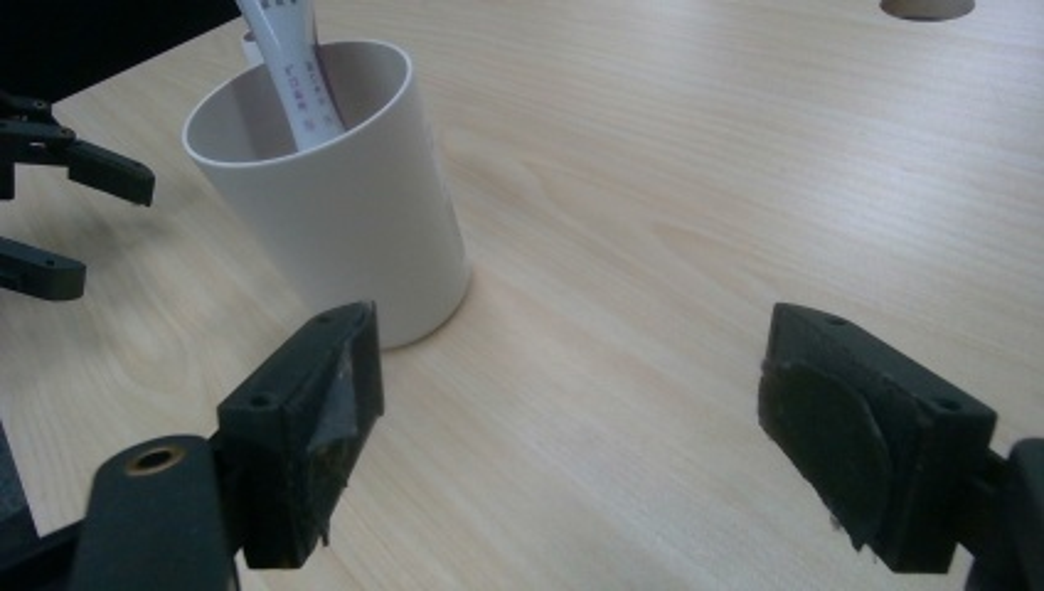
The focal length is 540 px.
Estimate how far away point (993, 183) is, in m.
0.225
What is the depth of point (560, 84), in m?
0.342
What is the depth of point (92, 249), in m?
0.315
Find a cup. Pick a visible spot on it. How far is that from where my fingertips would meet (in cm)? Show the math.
Where the fingertips would meet: at (562, 336), depth ≈ 11.2 cm
Cup: at (338, 210), depth ≈ 16.8 cm
Ahead = object depth - fingertip depth = 16.8 - 11.2 = 5.6 cm
Right of the fingertips ≈ -6.6 cm
Down from the fingertips ≈ -3.5 cm
Distance = sqrt(ahead^2 + right^2 + down^2) = sqrt(5.6^2 + (-6.6)^2 + (-3.5)^2) = 9.3 cm
